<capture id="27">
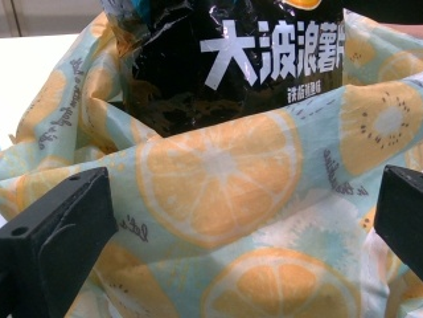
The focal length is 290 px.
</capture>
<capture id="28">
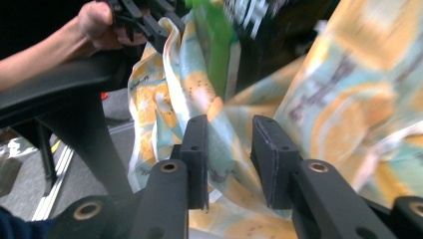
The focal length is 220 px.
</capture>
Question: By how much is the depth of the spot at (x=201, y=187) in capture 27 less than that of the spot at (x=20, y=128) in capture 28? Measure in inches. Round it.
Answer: 40 in

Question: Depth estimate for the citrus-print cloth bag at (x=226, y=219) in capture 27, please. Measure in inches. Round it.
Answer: Approx. 3 in

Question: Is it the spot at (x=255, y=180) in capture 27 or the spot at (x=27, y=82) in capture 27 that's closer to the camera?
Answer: The spot at (x=255, y=180) in capture 27

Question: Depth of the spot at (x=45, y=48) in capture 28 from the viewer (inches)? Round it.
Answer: Approx. 13 in

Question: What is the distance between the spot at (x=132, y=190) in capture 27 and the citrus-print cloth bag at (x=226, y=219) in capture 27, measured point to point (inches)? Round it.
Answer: Approx. 1 in

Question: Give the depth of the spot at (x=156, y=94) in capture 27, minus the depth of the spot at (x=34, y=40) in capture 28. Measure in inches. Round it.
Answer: -38 in

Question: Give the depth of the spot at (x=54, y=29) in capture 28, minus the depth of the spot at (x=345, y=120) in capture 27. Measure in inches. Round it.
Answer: 38 in

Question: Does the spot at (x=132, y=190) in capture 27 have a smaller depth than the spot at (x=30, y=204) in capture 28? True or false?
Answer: True

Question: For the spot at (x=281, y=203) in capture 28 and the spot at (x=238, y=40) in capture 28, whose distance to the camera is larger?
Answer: The spot at (x=238, y=40) in capture 28

